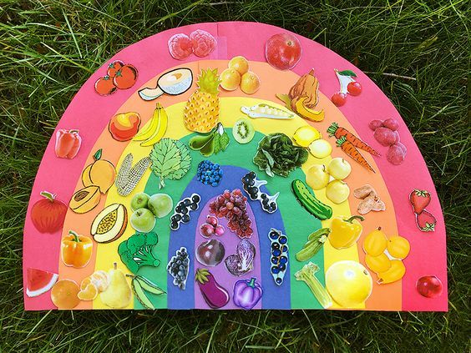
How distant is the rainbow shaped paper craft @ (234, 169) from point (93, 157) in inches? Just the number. 7.6
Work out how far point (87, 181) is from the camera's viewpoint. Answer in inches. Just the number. 37.4
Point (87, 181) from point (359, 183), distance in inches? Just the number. 14.6
